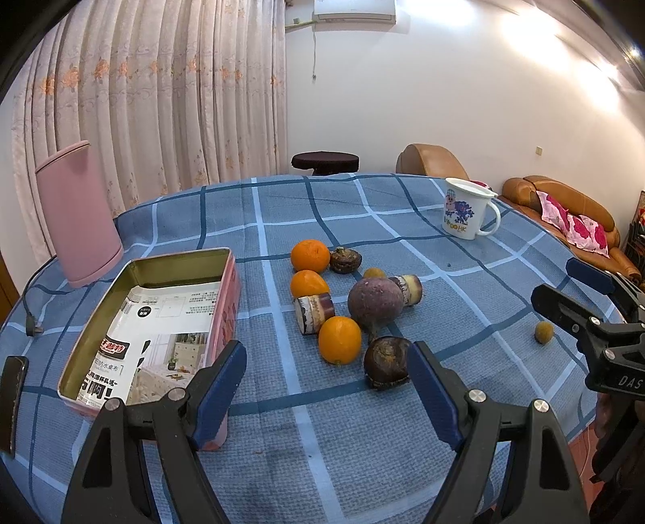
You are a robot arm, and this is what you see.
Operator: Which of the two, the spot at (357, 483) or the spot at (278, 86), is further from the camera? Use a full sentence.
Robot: Comparing the spot at (278, 86) and the spot at (357, 483), the more distant object is the spot at (278, 86).
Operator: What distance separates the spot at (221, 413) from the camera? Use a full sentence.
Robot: The distance from the camera to the spot at (221, 413) comes out to 7.7 cm.
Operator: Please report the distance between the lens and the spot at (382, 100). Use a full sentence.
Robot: Relative to the camera, the spot at (382, 100) sits at a depth of 199.5 cm.
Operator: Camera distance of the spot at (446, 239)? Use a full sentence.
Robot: The estimated depth of the spot at (446, 239) from the camera is 39.2 cm.
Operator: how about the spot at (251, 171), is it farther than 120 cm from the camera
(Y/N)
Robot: Y.
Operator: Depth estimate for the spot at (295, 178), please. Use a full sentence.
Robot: From the look of it, the spot at (295, 178) is 47.0 cm from the camera.
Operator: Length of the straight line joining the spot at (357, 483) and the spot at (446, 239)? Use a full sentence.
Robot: The direct distance between the spot at (357, 483) and the spot at (446, 239) works out to 38.9 cm.
